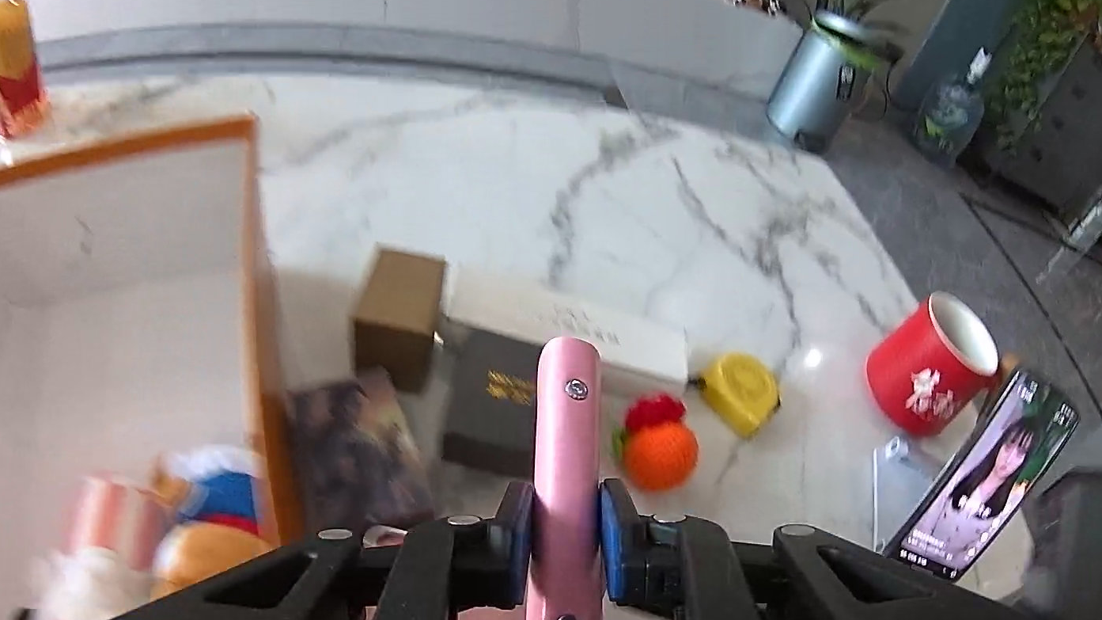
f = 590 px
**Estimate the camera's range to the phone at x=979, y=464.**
About 28.2 cm.

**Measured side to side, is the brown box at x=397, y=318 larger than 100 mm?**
No.

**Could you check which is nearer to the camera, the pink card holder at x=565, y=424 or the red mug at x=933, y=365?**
The pink card holder.

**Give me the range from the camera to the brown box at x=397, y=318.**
About 28.8 cm.

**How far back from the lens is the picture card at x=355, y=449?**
About 27.5 cm.

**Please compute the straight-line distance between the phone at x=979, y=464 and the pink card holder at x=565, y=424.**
About 28.2 cm.

